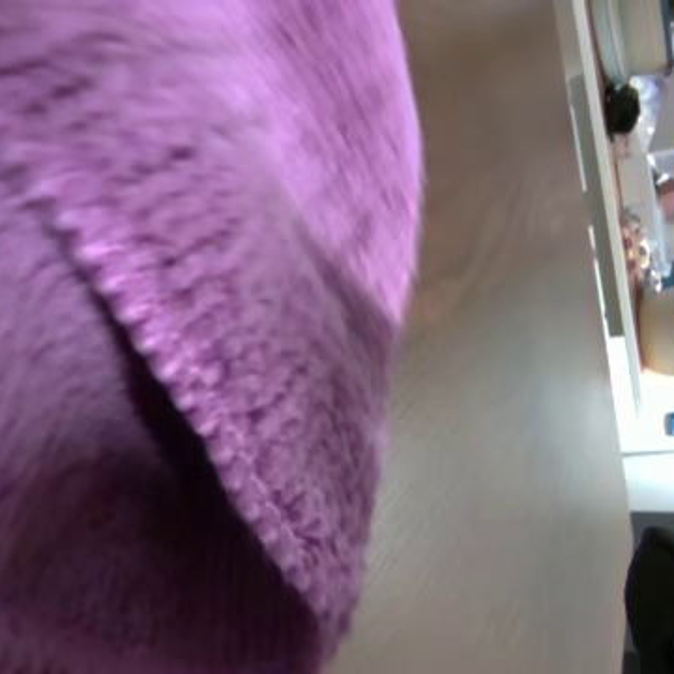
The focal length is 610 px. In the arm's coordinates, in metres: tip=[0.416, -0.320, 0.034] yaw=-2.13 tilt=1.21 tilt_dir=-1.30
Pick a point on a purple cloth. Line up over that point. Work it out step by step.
Purple cloth: at (81, 190)
Where the gripper would land: (152, 547)
Gap right in the picture ~ -0.028 m
Gap up in the picture ~ 0.060 m
Picture right, in the arm's axes = (cos(yaw), sin(yaw)) = (cos(-2.13), sin(-2.13)) = (-0.531, -0.848)
Picture up, in the arm's axes = (-sin(yaw), cos(yaw)) = (0.848, -0.531)
Move = gap right * picture right + gap up * picture up = -0.028 * (-0.531, -0.848) + 0.060 * (0.848, -0.531) = (0.066, -0.008) m
Target = tip + move = (0.416, -0.320) + (0.066, -0.008) = (0.482, -0.328) m
Length of the move = sqrt(0.066**2 + (-0.008)**2) = 0.066 m
Lined up before the move (within 0.02 m)? 0.066 >= 0.02, so no
